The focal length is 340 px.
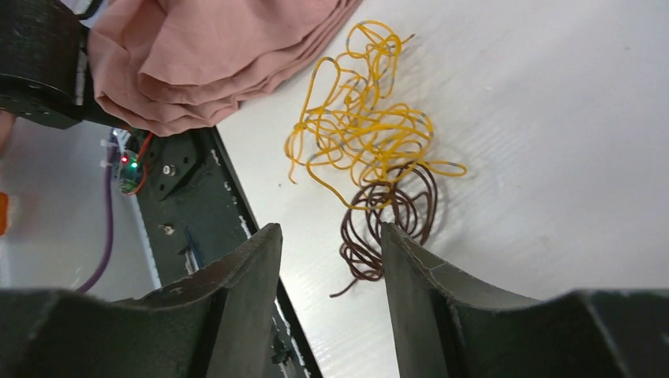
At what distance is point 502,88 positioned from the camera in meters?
0.17

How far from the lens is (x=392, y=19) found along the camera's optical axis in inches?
8.41

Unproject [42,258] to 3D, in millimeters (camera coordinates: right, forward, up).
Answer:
(-398, 463, -94)

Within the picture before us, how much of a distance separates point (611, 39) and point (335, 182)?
0.511 feet

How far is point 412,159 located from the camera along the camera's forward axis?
19.5cm

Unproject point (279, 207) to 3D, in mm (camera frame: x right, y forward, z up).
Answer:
(-38, 246, -13)

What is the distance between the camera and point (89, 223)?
0.40 m

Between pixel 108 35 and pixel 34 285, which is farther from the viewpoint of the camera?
pixel 34 285

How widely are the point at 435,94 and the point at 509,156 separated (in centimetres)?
5.3

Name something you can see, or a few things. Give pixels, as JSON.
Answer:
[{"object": "cables", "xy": [371, 150]}]

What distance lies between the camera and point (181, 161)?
11.83 inches

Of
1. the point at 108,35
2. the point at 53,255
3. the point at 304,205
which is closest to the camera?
the point at 304,205

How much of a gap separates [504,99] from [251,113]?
18.3 centimetres

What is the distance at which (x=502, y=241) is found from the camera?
16.7cm

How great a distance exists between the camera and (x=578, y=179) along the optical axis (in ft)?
0.50

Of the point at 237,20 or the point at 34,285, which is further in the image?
the point at 34,285

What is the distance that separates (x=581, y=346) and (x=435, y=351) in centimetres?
3.9

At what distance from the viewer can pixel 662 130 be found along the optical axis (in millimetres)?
140
